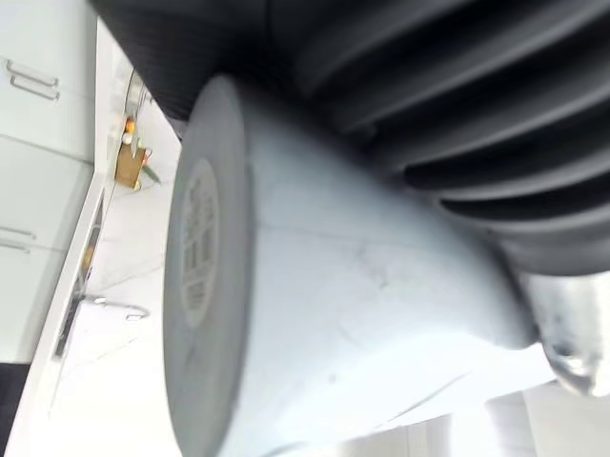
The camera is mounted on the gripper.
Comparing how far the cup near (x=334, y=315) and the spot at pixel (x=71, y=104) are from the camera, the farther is the spot at pixel (x=71, y=104).
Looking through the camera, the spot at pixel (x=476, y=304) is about 8 cm away.
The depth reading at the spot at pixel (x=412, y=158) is 6 cm.
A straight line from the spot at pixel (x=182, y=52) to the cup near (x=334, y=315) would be 6 cm long.
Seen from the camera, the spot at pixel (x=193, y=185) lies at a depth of 8 cm.
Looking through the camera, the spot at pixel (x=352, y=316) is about 6 cm away.
